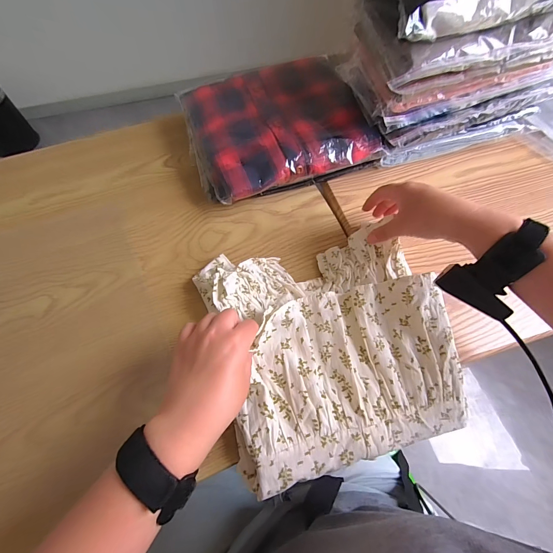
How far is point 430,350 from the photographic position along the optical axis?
0.337m

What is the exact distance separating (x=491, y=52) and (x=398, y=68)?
10.7 centimetres

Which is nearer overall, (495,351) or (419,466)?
(495,351)

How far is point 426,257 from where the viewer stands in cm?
42.3

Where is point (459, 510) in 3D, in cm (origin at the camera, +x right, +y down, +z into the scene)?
(55.7, 71.4, 90.5)

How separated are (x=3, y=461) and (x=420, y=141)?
672 millimetres

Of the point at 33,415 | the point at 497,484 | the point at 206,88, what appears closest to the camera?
the point at 33,415

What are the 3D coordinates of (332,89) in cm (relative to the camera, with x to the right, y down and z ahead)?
(9.4, -31.5, 49.9)

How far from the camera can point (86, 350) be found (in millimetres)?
365

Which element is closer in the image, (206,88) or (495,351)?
(495,351)

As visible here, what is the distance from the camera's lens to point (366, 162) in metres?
0.483

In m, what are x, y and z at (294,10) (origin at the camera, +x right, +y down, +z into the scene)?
(0.095, -1.371, 1.526)

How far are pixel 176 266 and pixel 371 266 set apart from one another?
0.890 feet

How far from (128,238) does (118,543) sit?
36.1 centimetres

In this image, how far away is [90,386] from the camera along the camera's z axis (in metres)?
0.348

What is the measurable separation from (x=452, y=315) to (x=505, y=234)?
152mm

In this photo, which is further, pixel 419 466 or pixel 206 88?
pixel 419 466

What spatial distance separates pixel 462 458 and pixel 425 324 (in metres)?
0.973

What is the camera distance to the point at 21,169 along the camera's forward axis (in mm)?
517

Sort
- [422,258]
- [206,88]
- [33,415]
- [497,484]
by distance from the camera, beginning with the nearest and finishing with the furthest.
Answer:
[33,415] → [422,258] → [206,88] → [497,484]

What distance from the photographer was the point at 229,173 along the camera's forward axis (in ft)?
1.404

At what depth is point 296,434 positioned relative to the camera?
30.4 cm

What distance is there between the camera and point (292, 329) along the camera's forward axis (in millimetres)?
348
